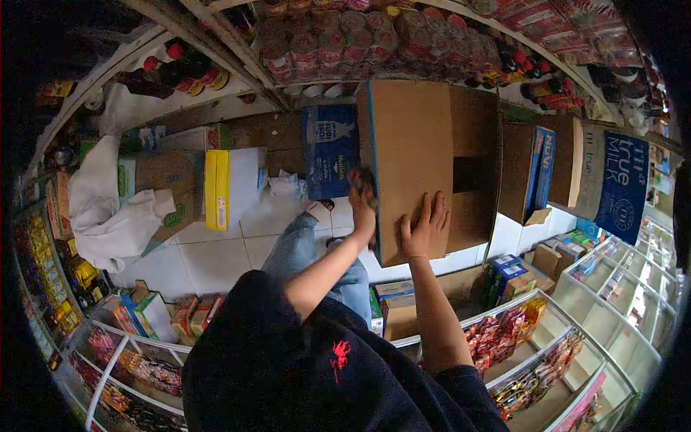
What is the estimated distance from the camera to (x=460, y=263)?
4.334 feet

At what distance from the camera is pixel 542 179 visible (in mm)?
440

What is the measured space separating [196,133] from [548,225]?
247.5 cm

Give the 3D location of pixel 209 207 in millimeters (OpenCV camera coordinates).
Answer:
(-438, -33, 577)

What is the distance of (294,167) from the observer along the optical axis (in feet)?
3.031

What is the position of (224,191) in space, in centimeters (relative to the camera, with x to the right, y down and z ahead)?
(-38.1, -7.8, 57.8)

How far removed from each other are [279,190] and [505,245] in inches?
63.70

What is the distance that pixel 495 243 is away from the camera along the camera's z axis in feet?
4.570

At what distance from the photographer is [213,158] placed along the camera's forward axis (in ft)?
1.758

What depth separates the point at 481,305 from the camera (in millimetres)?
1315

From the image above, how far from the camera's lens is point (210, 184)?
55.6 cm

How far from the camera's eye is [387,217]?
443 millimetres

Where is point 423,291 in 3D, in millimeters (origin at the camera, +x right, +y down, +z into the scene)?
(129, 132, 371)

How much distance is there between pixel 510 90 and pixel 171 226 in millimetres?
1178

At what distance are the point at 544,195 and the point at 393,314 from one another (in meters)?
0.910

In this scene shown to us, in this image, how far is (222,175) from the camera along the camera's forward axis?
56.0cm
